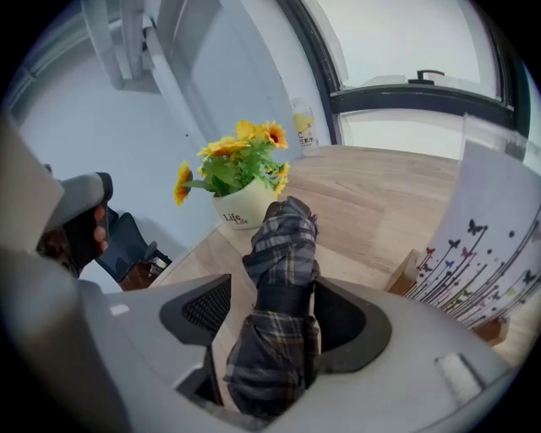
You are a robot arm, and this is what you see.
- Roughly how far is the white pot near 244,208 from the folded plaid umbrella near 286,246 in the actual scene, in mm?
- About 132 mm.
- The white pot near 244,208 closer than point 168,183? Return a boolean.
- True
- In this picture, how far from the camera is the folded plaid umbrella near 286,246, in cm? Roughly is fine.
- About 10 cm.
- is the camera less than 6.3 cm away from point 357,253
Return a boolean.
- False
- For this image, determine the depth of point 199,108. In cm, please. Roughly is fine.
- About 77 cm.
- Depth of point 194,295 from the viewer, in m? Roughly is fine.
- About 0.06 m.
